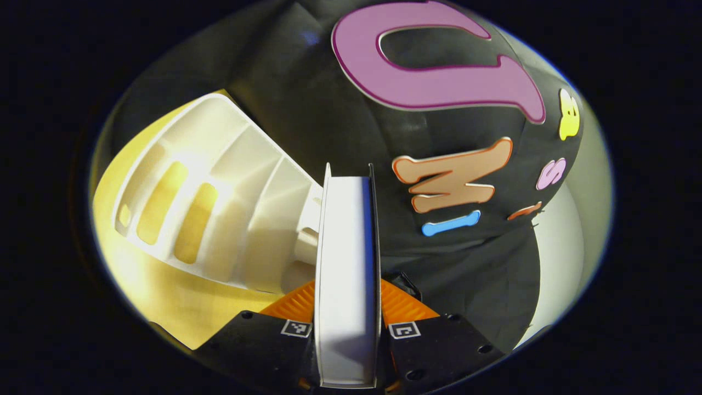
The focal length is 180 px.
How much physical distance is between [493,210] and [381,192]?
50.3 cm

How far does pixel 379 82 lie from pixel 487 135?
0.845 ft

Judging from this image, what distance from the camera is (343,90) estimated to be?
23.0cm

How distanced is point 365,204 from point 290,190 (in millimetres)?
210

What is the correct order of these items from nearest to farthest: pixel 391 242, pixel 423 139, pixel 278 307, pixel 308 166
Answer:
pixel 278 307
pixel 423 139
pixel 308 166
pixel 391 242

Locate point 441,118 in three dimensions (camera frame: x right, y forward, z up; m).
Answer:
(0.160, 0.248, 0.163)

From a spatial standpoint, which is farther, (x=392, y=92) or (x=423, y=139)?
(x=423, y=139)

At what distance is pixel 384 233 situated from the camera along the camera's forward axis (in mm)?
692

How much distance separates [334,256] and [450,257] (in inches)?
47.77

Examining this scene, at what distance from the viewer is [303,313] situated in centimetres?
7.9

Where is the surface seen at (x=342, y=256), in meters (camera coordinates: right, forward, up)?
(-0.005, 0.106, -0.040)

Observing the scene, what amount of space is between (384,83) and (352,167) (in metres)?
0.229

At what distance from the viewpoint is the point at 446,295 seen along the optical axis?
0.949m

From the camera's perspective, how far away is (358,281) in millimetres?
95

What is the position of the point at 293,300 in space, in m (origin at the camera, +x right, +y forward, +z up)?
(-0.037, 0.092, -0.073)

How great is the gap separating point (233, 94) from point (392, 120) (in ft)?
1.067

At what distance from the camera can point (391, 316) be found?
75 millimetres

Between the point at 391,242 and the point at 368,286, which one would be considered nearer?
the point at 368,286

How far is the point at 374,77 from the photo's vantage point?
16.9cm

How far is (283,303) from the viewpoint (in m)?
0.087

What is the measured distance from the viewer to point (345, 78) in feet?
0.690

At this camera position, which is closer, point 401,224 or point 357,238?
point 357,238

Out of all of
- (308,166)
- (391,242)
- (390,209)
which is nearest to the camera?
(308,166)
